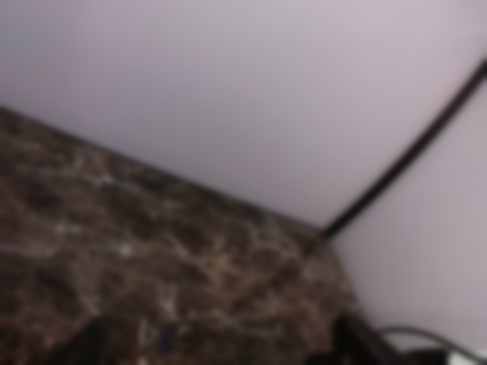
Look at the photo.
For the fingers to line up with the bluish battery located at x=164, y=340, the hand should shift eight centimetres left.
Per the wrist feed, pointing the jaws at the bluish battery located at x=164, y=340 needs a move down.
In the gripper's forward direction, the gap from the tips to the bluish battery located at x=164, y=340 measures twenty centimetres.
